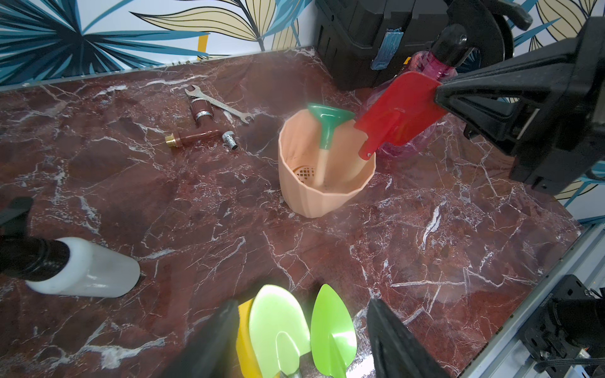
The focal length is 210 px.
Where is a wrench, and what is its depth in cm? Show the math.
Location: (246, 117)
Edge pixels: (192, 90), (252, 119)
Apparent size = sqrt((252 - 192)^2 + (119 - 90)^2) = 67 px
Real size: about 13.3 cm
Distance from the camera = focal length * real size / apparent size = 210 * 13.3 / 67 = 41.7 cm
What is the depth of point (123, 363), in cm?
24.9
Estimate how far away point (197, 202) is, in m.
0.346
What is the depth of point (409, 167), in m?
0.470
